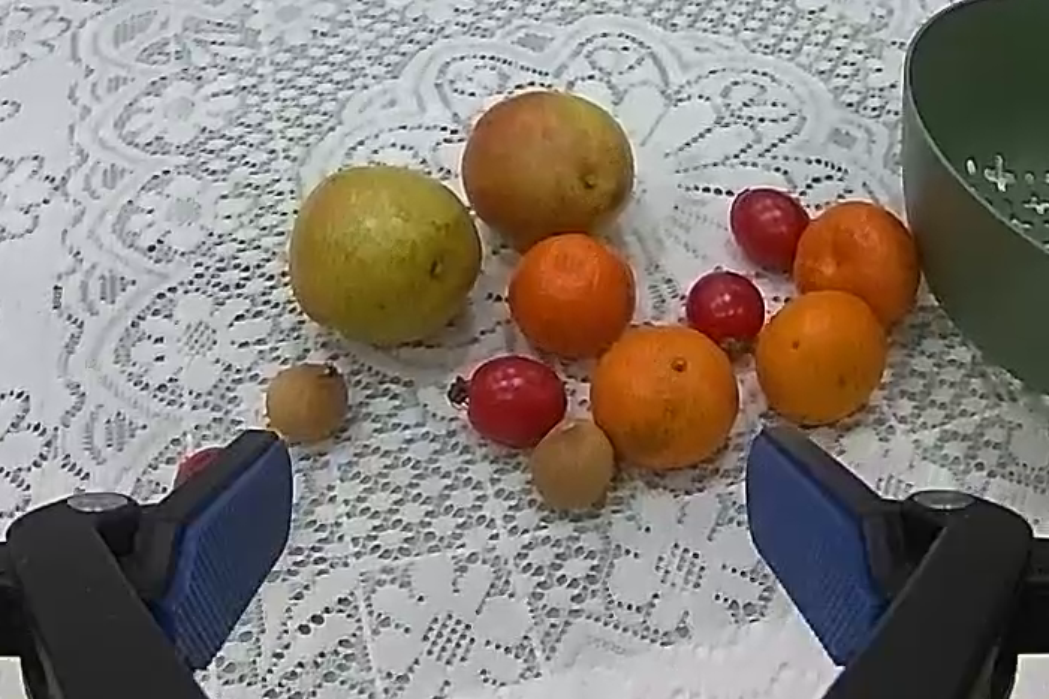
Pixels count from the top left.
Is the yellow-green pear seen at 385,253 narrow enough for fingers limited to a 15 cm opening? yes
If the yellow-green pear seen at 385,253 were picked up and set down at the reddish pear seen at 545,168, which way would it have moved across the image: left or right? right
